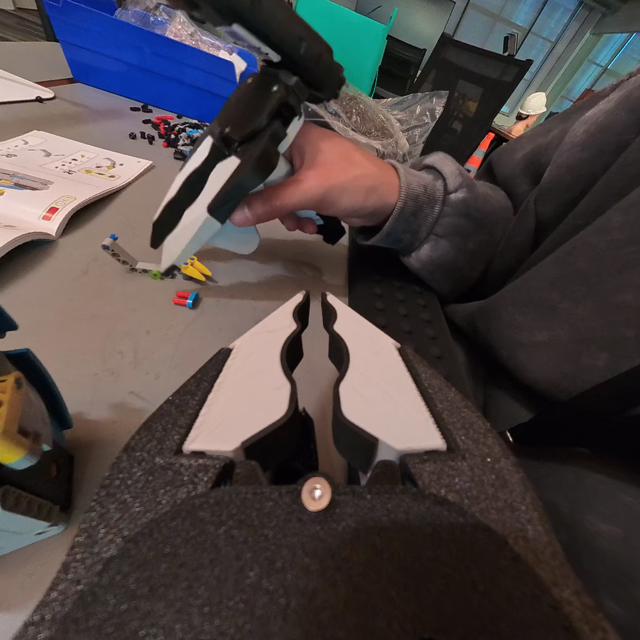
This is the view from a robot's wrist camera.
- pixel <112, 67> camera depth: 44.6 centimetres
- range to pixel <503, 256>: 27.1 centimetres
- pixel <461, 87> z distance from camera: 116.4 centimetres
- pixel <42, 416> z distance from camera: 9.8 centimetres
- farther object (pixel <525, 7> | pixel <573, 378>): Pixel <525, 7>
